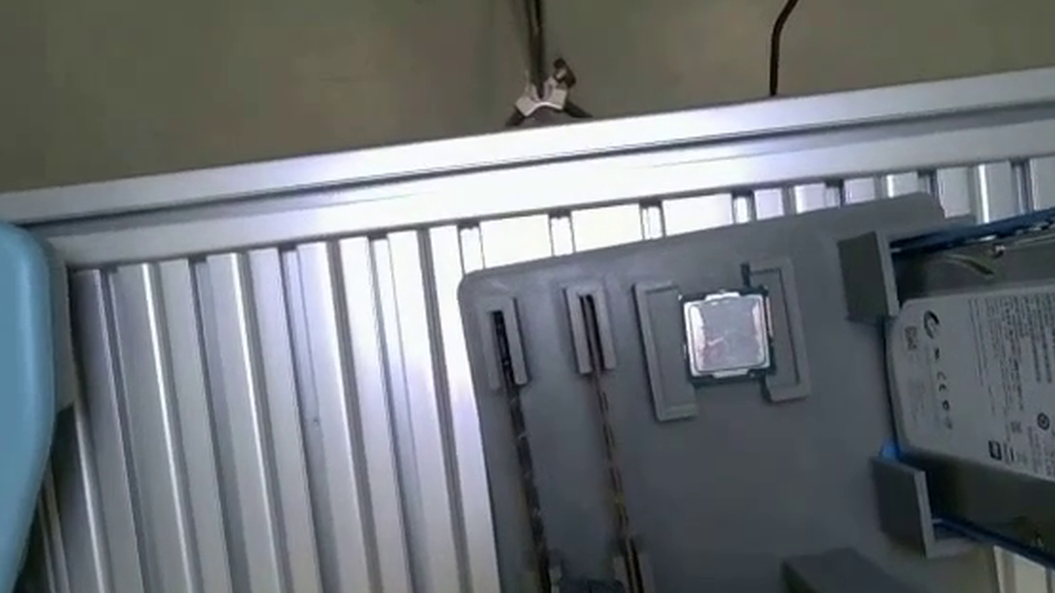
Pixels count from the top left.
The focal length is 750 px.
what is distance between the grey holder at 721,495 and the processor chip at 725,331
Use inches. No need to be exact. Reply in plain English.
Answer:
It's about 3 inches.
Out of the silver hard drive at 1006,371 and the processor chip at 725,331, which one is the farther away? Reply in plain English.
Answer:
The farther one is the processor chip.
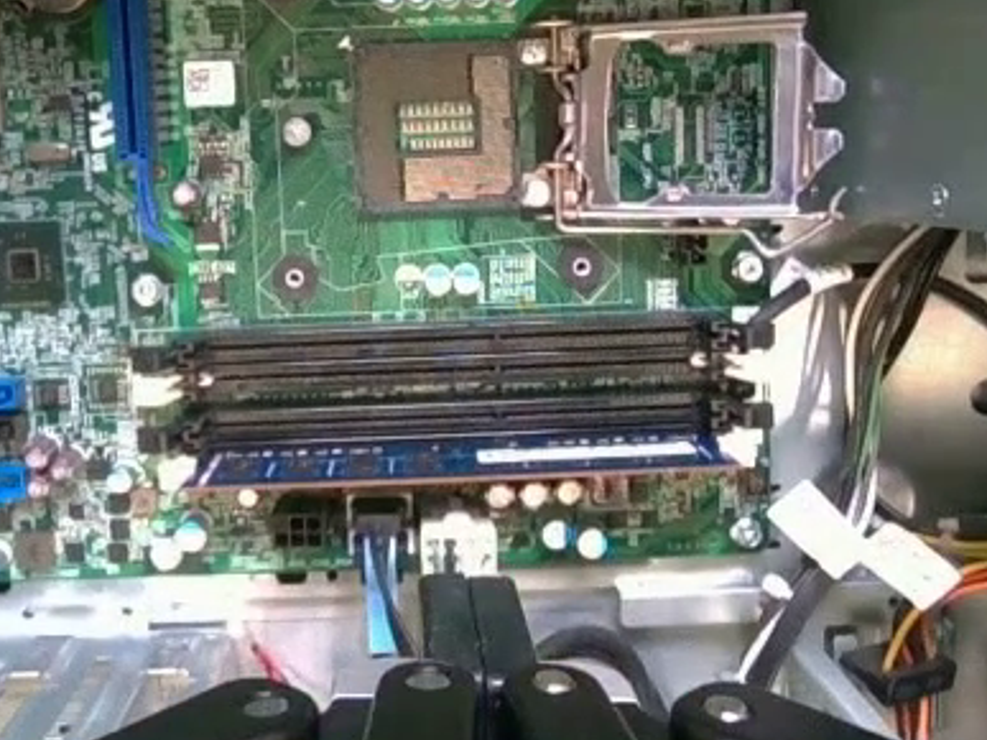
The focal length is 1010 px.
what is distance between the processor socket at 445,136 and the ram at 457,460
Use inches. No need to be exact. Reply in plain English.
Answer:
It's about 3 inches.
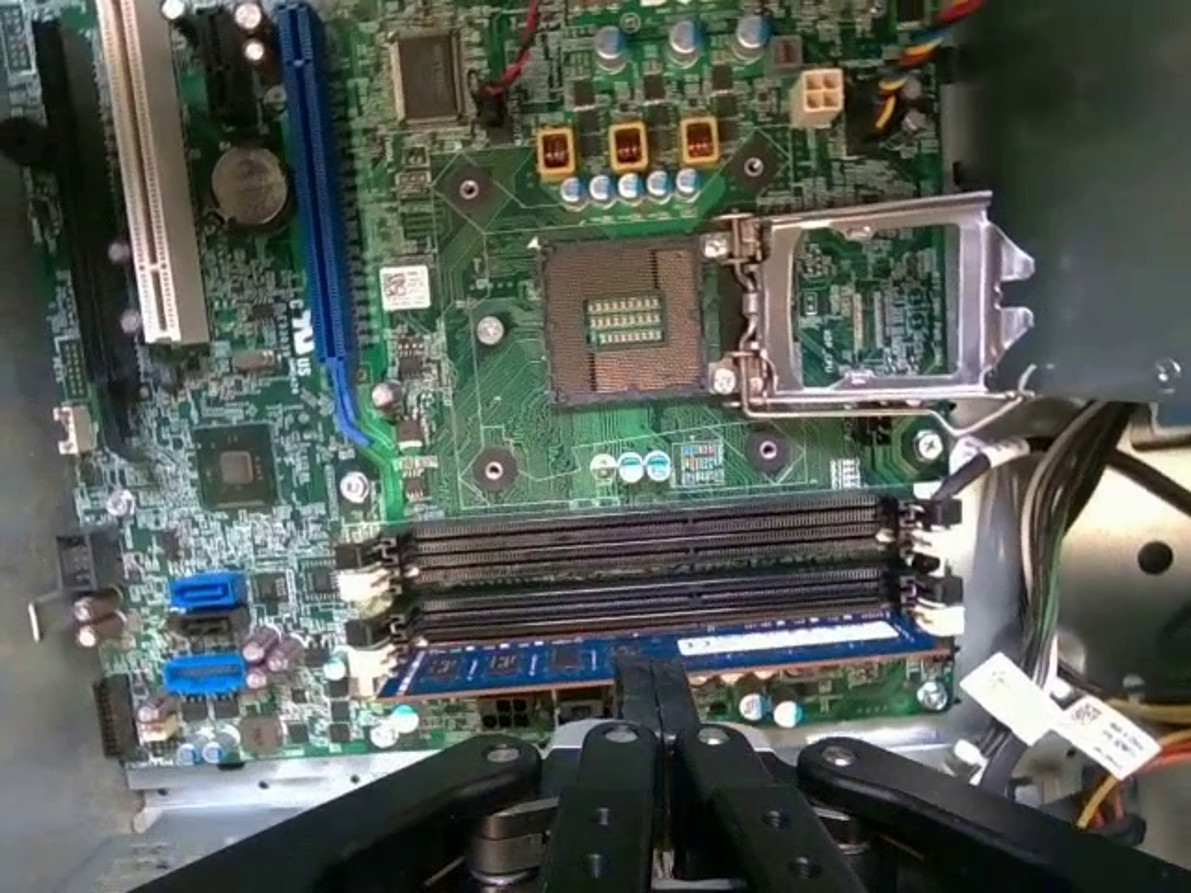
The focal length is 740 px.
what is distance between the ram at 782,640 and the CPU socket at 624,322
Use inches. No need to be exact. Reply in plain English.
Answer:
It's about 4 inches.
